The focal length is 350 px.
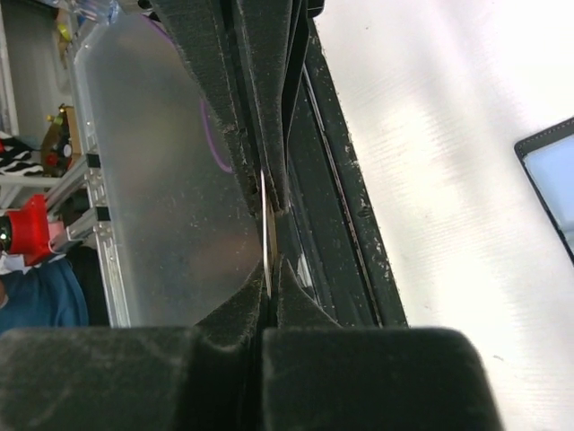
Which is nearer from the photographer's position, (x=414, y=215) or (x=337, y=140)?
(x=414, y=215)

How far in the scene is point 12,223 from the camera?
32.50 inches

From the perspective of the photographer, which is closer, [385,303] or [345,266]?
[385,303]

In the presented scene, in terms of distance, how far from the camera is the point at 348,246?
380 millimetres

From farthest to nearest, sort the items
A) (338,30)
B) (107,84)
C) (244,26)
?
(107,84) > (338,30) > (244,26)

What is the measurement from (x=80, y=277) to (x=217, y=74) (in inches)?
42.88

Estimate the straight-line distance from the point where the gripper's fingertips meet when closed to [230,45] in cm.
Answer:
8.6

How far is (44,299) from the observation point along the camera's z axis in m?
0.90

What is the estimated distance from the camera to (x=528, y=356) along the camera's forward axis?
28.0 centimetres

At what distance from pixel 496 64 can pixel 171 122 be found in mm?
461

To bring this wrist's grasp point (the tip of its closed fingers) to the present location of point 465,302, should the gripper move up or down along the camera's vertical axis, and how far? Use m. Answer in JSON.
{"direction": "down", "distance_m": 0.055}

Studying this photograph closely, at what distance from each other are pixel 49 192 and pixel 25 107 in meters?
1.43

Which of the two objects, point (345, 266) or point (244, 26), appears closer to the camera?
point (244, 26)

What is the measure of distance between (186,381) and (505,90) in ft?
1.09

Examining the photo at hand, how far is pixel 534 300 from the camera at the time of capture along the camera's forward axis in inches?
10.90

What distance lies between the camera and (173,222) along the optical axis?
0.57 meters

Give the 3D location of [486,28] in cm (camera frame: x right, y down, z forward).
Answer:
(16.5, -15.9, 29.2)

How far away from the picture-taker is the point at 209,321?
0.08m

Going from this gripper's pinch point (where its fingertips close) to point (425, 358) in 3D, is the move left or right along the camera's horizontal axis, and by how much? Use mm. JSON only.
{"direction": "right", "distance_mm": 19}

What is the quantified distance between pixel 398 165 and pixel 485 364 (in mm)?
192

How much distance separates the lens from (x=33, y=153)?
1.75 metres

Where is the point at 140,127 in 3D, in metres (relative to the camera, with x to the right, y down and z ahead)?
(-0.269, -0.163, 0.631)

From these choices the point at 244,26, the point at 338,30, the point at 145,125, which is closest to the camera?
the point at 244,26

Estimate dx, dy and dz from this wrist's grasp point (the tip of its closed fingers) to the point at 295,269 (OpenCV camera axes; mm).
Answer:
(13, 43, 273)

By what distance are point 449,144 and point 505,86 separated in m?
0.06

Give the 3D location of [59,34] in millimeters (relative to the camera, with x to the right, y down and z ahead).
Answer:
(-1453, -1154, 2198)

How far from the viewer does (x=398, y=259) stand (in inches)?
13.60
